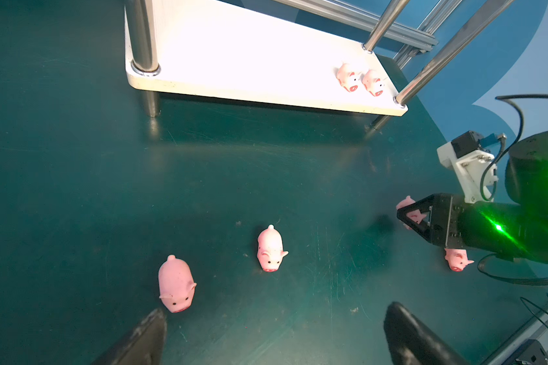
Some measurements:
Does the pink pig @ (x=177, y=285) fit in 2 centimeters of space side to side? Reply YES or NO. NO
